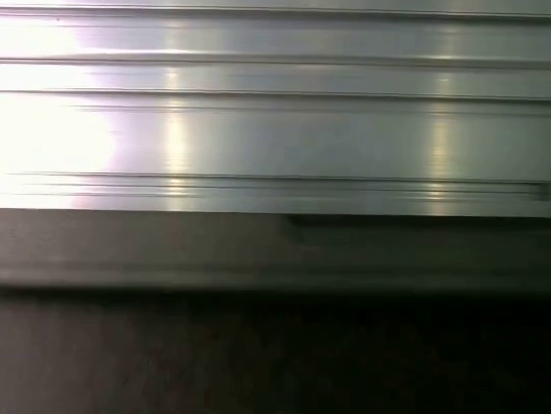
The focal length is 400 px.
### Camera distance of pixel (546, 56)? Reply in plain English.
It's roughly 190 mm from the lens.

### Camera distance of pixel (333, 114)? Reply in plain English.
It's roughly 197 mm from the lens.

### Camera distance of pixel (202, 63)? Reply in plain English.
It's roughly 195 mm from the lens.

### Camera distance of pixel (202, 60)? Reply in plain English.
It's roughly 194 mm from the lens.

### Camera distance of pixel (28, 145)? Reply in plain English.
It's roughly 203 mm from the lens.

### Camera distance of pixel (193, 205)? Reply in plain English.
It's roughly 205 mm from the lens.

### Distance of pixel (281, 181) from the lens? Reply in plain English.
202 mm.

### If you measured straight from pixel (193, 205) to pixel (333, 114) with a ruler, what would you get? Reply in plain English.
Best guess: 84 mm.

